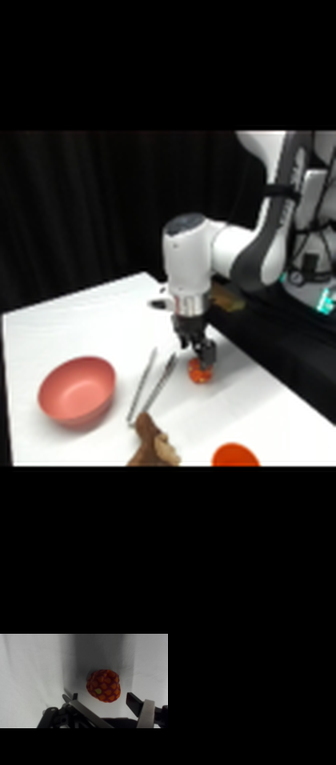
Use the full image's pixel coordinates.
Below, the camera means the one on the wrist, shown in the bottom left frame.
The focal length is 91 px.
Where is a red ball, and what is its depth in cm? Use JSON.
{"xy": [103, 685], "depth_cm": 15.6}
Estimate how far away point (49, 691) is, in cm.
20.9
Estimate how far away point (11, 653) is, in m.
0.191
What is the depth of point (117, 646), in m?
0.191
